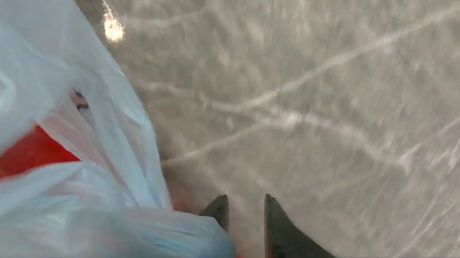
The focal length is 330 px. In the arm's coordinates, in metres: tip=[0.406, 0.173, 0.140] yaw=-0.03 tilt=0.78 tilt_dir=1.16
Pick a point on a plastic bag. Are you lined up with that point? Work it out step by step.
Plastic bag: at (28, 18)
Going straight down, the gripper lands at: (197, 161)
Offset right in the image ≈ -0.105 m
Offset up in the image ≈ 0.099 m
Image right, in the arm's axes = (cos(yaw), sin(yaw)) = (cos(-0.03), sin(-0.03)) = (1.000, -0.030)
Image up, in the arm's axes = (-sin(yaw), cos(yaw)) = (0.030, 1.000)
Move = offset right × image right + offset up × image up = -0.105 × (1.000, -0.030) + 0.099 × (0.030, 1.000) = (-0.102, 0.102) m
Goal = tip + move = (0.406, 0.173) + (-0.102, 0.102) = (0.304, 0.275) m
Distance to move = √((-0.102)² + 0.102²) = 0.144 m
Lined up (within 0.02 m)? 0.144 ≥ 0.02, so no
